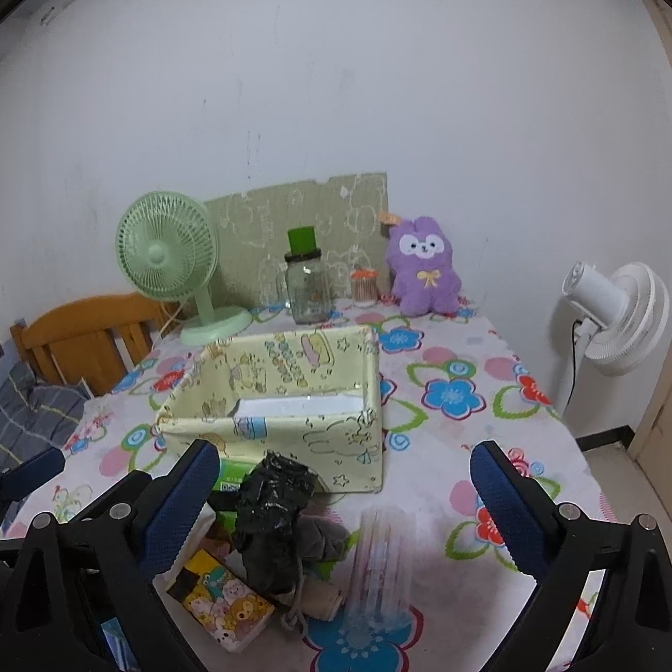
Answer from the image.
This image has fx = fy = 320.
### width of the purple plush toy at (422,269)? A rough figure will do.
~12cm

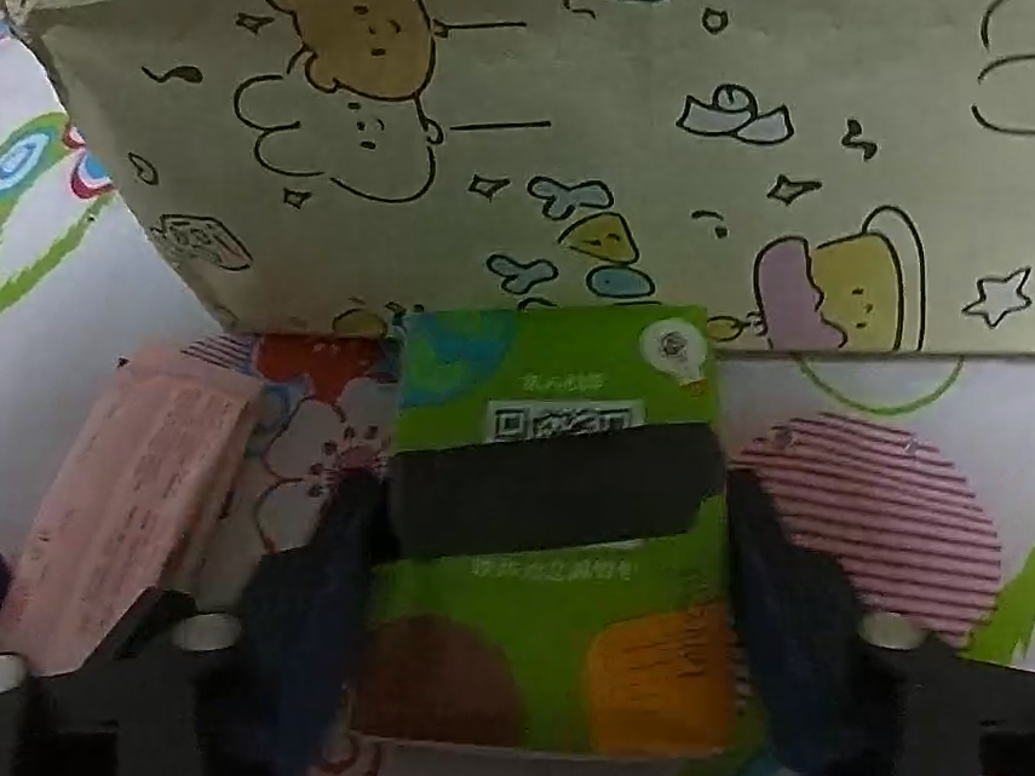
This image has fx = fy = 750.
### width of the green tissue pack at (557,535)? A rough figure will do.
~5cm

